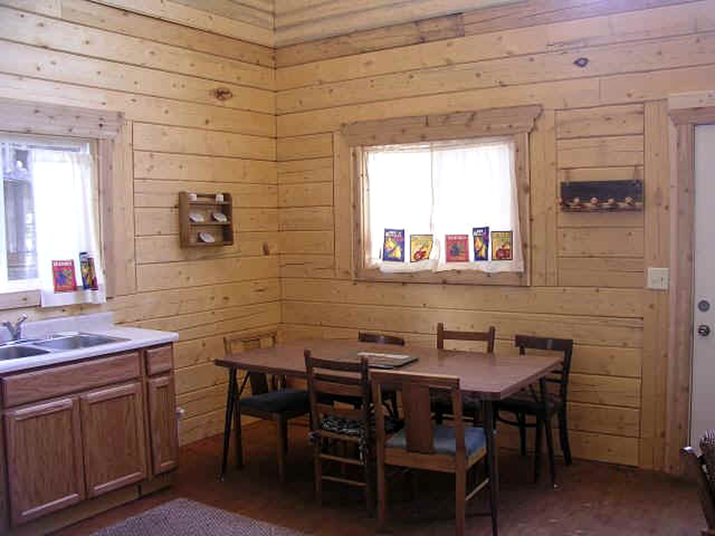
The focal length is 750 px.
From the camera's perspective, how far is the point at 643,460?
4430mm

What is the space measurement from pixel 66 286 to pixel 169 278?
0.78 meters

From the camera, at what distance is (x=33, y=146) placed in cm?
421

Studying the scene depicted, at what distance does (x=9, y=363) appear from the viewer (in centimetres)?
347

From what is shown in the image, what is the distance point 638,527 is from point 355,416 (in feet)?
4.82

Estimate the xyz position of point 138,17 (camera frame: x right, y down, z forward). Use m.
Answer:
(-1.38, -1.59, 4.76)

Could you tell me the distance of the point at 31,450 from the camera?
11.7 feet

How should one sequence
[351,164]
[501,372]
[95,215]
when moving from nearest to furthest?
[501,372] → [95,215] → [351,164]

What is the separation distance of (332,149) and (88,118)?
1781mm

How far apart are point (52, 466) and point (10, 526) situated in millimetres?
312

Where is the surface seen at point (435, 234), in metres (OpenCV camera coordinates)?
(0.53, -0.23, 5.13)

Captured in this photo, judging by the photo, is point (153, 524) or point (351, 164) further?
point (351, 164)

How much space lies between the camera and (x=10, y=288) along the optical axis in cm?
415

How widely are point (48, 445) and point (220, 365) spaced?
3.54 feet

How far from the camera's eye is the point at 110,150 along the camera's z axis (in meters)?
4.60

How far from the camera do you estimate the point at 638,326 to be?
442cm

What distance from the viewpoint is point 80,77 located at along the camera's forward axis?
4438mm

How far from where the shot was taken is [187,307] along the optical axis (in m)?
5.14

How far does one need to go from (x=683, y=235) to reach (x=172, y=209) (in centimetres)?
318

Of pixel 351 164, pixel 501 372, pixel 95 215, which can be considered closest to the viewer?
pixel 501 372

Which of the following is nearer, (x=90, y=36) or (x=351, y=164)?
(x=90, y=36)

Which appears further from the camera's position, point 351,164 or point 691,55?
point 351,164

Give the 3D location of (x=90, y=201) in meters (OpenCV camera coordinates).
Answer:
(-1.60, -0.40, 4.52)
